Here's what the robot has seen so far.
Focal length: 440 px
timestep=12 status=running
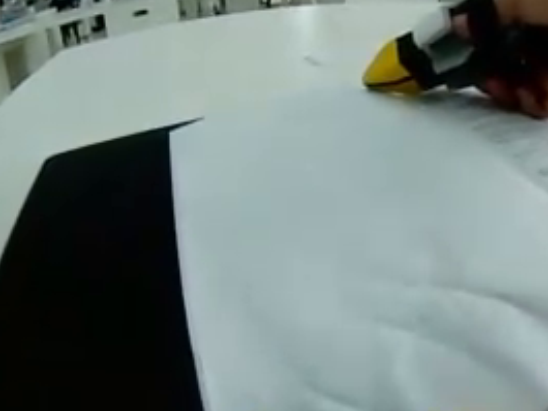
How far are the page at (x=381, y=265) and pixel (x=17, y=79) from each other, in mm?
Approx. 3109 mm.
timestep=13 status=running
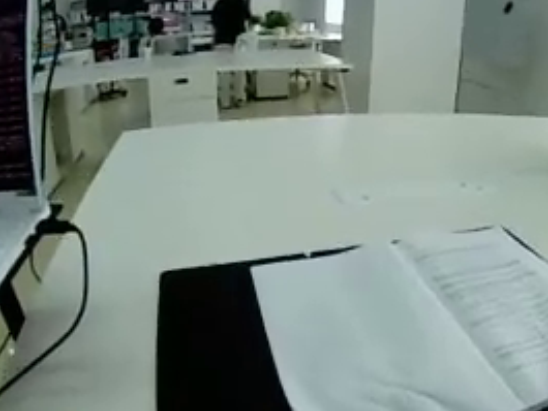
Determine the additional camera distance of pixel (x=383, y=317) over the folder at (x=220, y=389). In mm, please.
Approx. 68 mm.
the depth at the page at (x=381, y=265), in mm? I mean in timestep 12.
Approx. 174 mm.
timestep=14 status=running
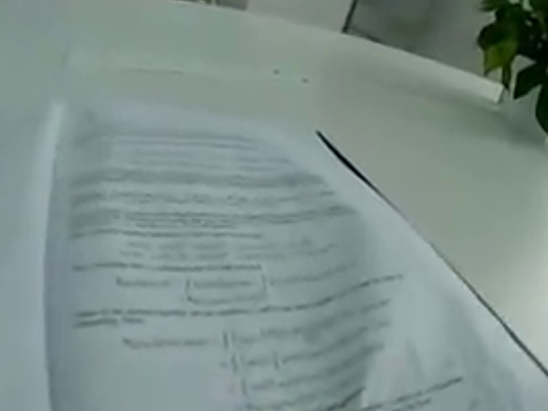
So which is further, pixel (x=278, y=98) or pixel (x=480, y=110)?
Pixel (x=480, y=110).
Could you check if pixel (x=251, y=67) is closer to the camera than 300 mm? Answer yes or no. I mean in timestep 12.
No.
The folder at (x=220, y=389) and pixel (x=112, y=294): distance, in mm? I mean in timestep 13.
Approx. 203 mm.
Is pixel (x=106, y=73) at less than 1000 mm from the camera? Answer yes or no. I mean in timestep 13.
No.
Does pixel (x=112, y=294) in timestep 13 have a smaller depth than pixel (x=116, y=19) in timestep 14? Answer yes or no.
Yes.
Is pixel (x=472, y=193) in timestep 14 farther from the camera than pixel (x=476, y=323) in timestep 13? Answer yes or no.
No.
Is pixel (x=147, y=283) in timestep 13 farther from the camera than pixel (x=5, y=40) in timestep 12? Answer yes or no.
No.
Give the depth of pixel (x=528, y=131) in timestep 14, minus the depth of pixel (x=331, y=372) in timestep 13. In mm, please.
280 mm.
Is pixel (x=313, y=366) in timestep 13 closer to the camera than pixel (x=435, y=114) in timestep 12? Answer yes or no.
No.
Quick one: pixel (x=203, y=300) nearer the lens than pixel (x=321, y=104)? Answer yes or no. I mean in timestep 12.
Yes.
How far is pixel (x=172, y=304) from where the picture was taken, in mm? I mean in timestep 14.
Approx. 144 mm.
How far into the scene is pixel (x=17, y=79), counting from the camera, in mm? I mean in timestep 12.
Approx. 2527 mm.
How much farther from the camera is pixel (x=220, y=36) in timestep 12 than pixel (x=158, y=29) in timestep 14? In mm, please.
143 mm.
